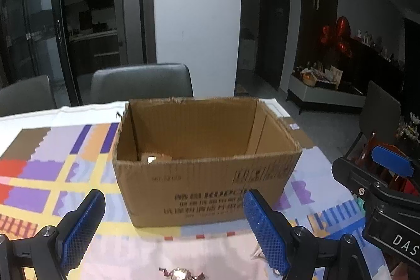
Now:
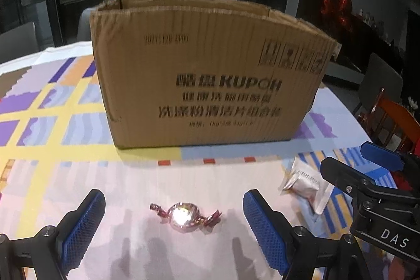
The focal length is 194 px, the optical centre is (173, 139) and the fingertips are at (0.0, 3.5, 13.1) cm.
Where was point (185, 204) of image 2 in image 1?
[181, 269]
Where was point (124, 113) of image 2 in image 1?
[140, 211]
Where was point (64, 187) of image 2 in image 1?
[97, 254]
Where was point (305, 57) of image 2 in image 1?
[271, 171]
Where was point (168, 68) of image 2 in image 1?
[168, 191]
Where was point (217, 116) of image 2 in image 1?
[204, 211]
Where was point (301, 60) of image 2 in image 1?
[268, 173]
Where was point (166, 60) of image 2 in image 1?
[167, 188]
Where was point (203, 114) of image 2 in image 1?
[194, 211]
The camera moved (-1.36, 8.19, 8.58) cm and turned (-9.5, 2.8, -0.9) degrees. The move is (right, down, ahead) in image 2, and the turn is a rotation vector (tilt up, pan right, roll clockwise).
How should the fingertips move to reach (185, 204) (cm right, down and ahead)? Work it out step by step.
Same point in image 1: (181, 269)
Lens distortion: too large to triangulate
Depth by eye ≈ 16.1 cm
Right of the camera ≈ 1.0 cm
Down from the camera ≈ 5.6 cm
Offset = (right, down, depth) − fingertips = (1.0, 5.6, 16.1) − (0.0, 3.5, 13.1) = (1.0, 2.1, 3.0) cm
Between the fingers? no
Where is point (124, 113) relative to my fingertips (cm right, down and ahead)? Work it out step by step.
Same point in image 1: (140, 211)
Lens distortion: too large to triangulate
Depth by eye ≈ 17.9 cm
Right of the camera ≈ -4.7 cm
Down from the camera ≈ -2.4 cm
Offset = (right, down, depth) − fingertips = (-4.7, -2.4, 17.9) − (0.0, 3.5, 13.1) = (-4.7, -5.9, 4.8) cm
Between the fingers? no
